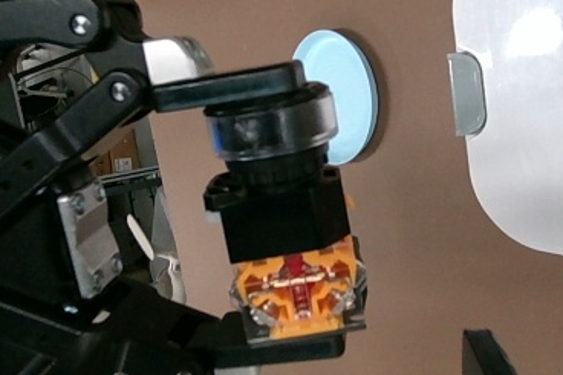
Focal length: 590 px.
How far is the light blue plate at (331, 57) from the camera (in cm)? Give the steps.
Physical size ≈ 16.9 cm
Opposite edges: (321, 30), (362, 149)
Size in pixels = √((362 - 321)² + (149 - 30)²) = 126 px
Depth = focal length · physical size / size in pixels = 590 · 16.9 / 126 = 79.1 cm
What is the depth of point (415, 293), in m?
0.75
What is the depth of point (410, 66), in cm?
70.2
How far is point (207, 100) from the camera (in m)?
0.15
